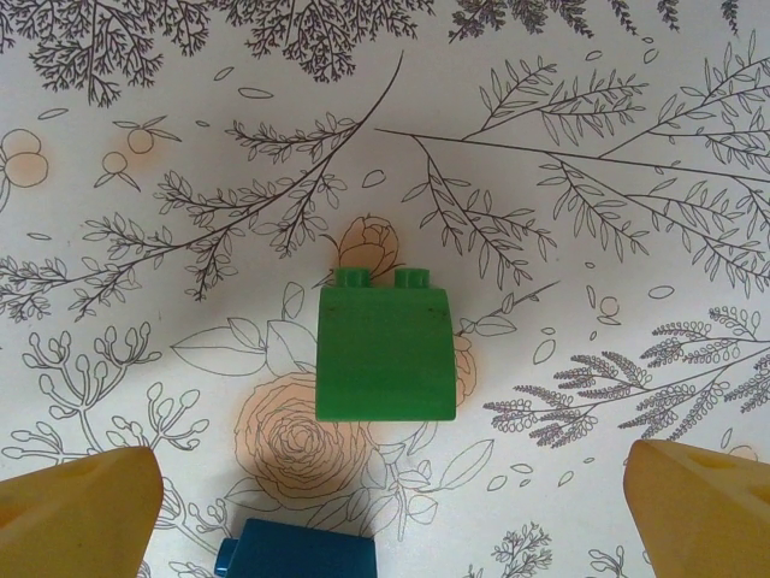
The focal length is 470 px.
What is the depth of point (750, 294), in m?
0.142
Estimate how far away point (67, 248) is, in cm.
12.6
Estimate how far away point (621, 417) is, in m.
0.142
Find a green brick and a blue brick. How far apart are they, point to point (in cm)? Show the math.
Green brick: at (385, 354), depth ~ 10.8 cm
Blue brick: at (302, 558), depth ~ 12.5 cm
Difference across the image ~ 6.1 cm
Depth difference = 12.5 - 10.8 = 1.7 cm
Total distance = sqrt(difference across the image**2 + depth difference**2) = sqrt(6.1**2 + 1.7**2) = 6.3 cm
